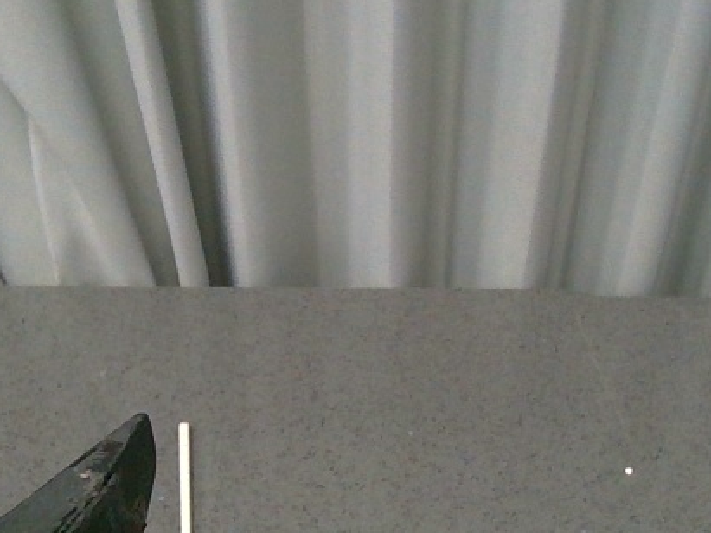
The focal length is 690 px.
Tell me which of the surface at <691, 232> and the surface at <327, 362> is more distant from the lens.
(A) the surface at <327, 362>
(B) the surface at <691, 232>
(B) the surface at <691, 232>
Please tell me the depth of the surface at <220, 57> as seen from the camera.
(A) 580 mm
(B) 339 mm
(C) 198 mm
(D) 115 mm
(A) 580 mm
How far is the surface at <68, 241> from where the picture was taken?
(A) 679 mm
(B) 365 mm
(A) 679 mm
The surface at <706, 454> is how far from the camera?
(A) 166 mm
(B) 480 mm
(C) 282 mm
(B) 480 mm
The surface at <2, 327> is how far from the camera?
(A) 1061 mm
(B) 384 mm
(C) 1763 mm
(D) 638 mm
(D) 638 mm
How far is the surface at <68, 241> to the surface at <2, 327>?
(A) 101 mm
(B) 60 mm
(A) 101 mm
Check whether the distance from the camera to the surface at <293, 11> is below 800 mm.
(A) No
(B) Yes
(B) Yes
